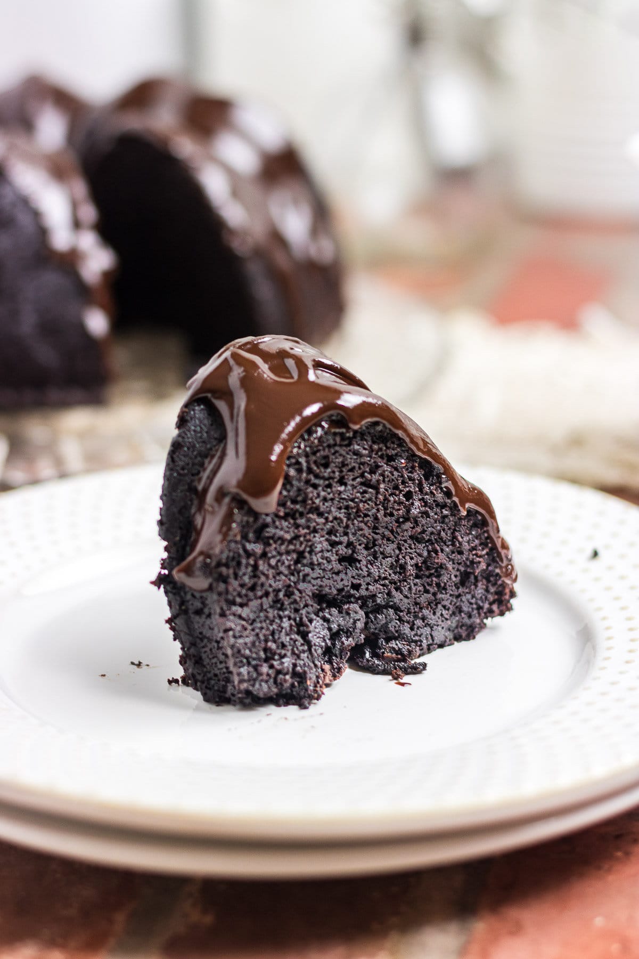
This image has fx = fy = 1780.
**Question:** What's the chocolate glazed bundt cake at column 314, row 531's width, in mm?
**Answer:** Around 93 mm across.

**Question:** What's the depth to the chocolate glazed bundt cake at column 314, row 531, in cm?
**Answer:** Its depth is about 45.1 cm.

